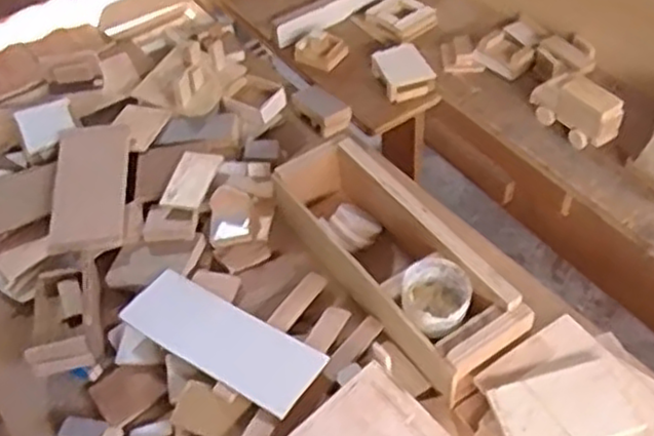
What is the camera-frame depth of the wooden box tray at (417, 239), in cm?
79.7
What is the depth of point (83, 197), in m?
0.885
